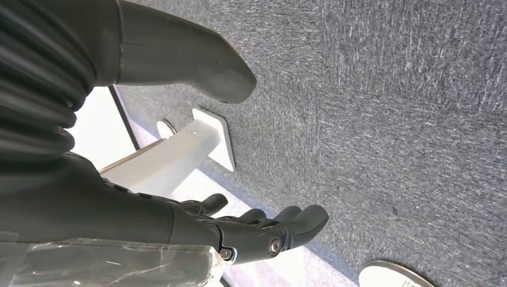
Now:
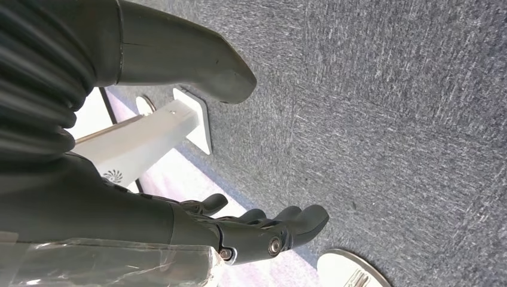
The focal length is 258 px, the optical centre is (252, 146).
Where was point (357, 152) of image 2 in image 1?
[393, 152]
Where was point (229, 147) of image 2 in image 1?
[253, 162]
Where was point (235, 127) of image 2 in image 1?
[257, 141]
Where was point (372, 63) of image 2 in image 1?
[400, 55]
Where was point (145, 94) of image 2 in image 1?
[165, 118]
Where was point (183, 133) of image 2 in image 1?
[205, 152]
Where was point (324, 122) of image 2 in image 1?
[352, 124]
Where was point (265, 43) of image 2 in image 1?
[282, 51]
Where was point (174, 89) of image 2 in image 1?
[194, 109]
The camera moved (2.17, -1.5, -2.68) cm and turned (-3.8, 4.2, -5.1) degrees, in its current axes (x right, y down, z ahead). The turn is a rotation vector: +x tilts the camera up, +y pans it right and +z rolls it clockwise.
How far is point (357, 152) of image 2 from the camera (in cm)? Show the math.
Match in image 1: (393, 152)
Lens distortion: small
Corrected for the turn = (393, 152) rotated by (3.8, -4.2, 5.1) degrees = (369, 146)
Disparity in x = 369 − 357 = 12 px
Pixels from centre = 369 − 252 = 117 px
Depth = (focal length × move right − pixels from centre × move ahead) ÷ disparity = (258 × 2.17 − 117 × (-2.68)) ÷ 12 = (559.86 − (-313.56)) ÷ 12 = 873.42 ÷ 12 = 72.8 cm
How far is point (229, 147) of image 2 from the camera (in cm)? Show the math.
Match in image 1: (253, 162)
Lens distortion: small
Corrected for the turn = (253, 162) rotated by (3.8, -4.2, 5.1) degrees = (233, 144)
Disparity in x = 233 − 229 = 4 px, too small to triangulate
Depth ≈ 128.2 cm
